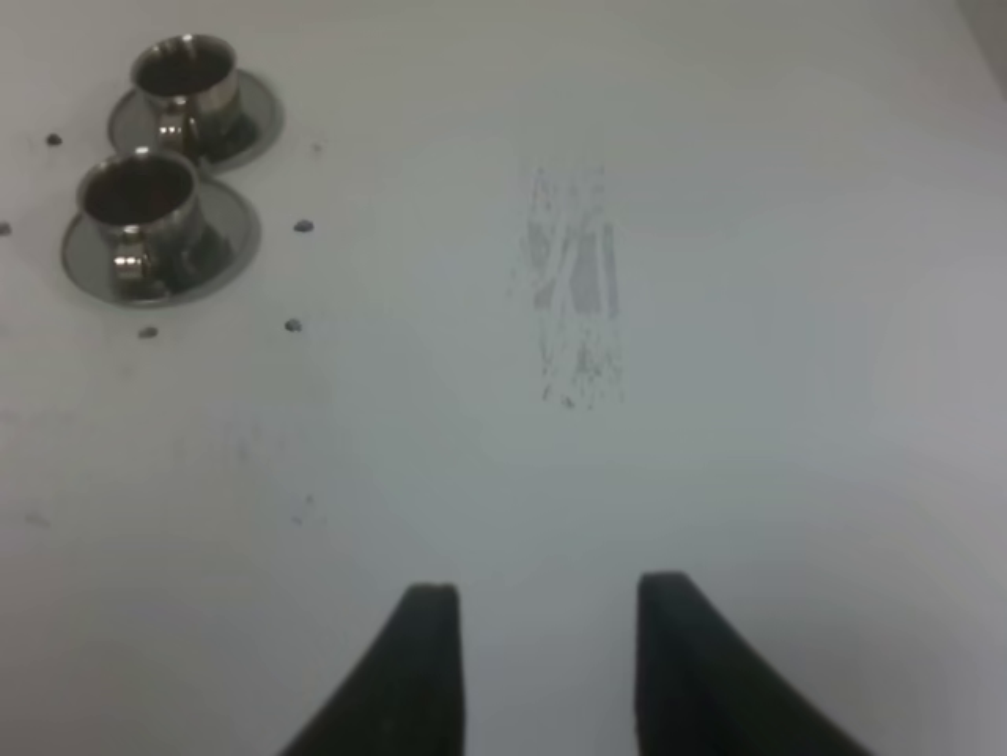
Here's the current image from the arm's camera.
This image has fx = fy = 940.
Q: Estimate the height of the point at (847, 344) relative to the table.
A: Its height is 0.000m.
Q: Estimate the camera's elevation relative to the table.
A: It's 0.339m up.
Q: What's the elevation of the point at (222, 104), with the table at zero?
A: Its height is 0.023m.
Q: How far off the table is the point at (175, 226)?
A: It's 0.031m up.
